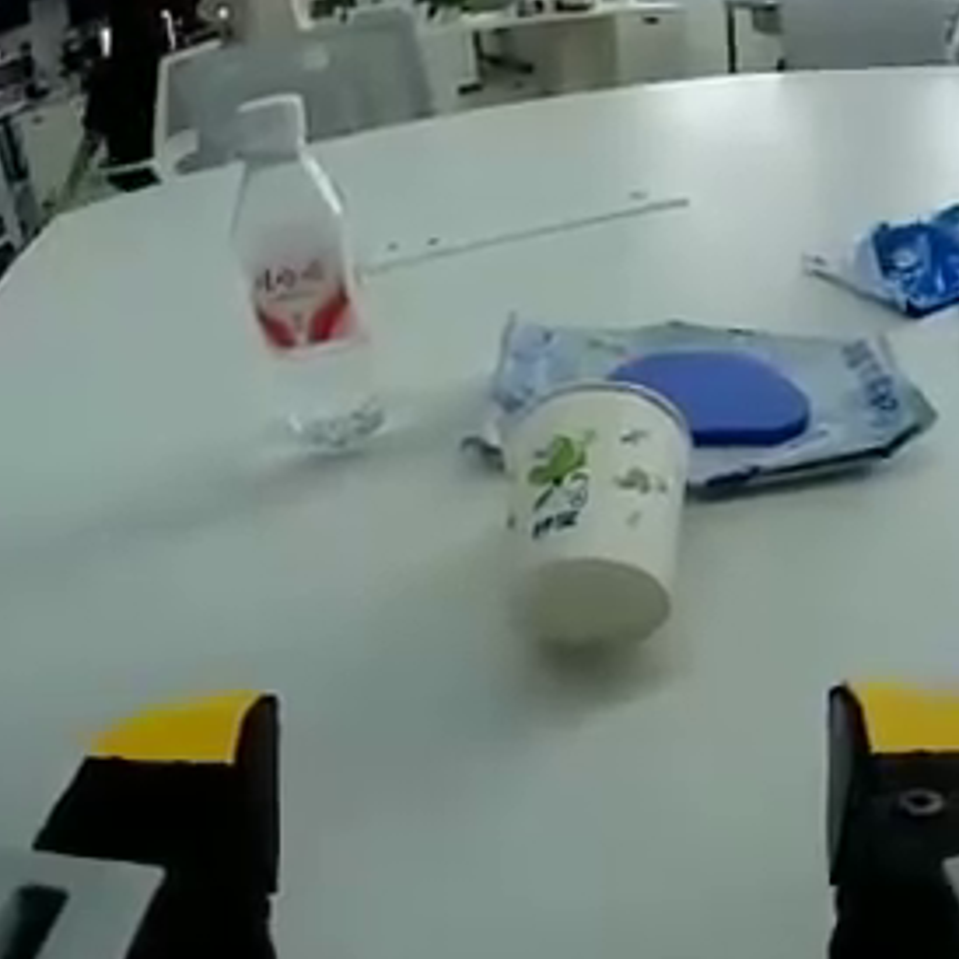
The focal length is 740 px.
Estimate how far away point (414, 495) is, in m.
0.334
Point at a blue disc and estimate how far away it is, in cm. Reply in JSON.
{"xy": [729, 397], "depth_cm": 35.9}
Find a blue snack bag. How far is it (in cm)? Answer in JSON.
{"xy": [922, 257], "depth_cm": 47.3}
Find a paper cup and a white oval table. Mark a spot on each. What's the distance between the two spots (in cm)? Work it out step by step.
Paper cup: pixel (596, 509), depth ~ 23.4 cm
White oval table: pixel (110, 558), depth ~ 30.4 cm
Difference across the image ~ 23.3 cm
Depth difference = 30.4 - 23.4 = 7.0 cm
Distance = sqrt(difference across the image**2 + depth difference**2) = sqrt(23.3**2 + 7.0**2) = 24.3 cm
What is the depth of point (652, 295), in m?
0.489
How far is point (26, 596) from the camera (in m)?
0.281
